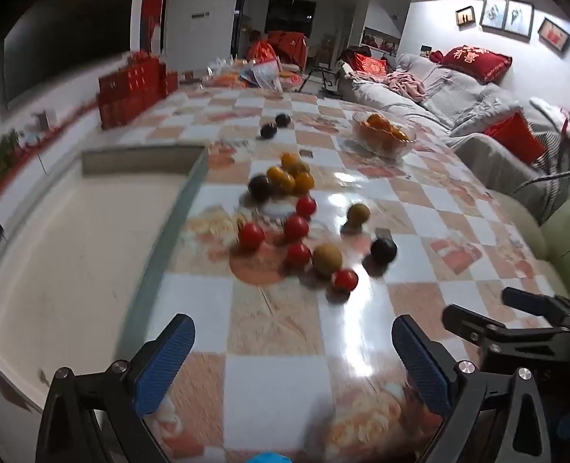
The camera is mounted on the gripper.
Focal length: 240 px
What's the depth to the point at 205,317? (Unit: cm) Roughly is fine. 16 cm.
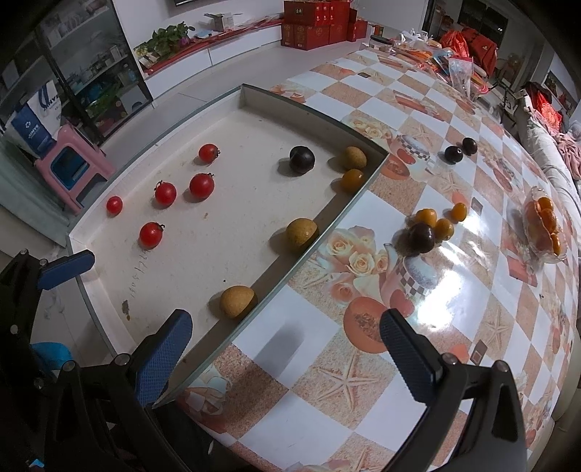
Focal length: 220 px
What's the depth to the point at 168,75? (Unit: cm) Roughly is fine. 108 cm.
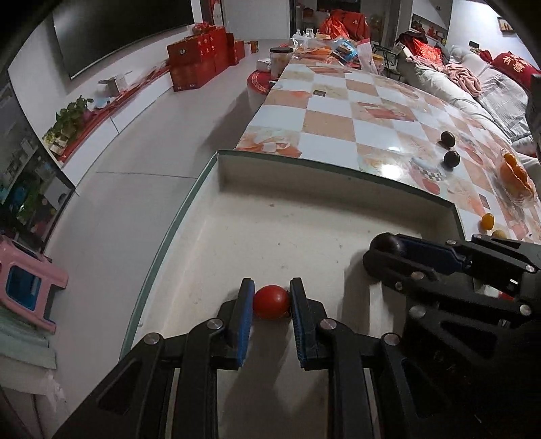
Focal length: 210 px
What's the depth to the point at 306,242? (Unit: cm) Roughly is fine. 15 cm.
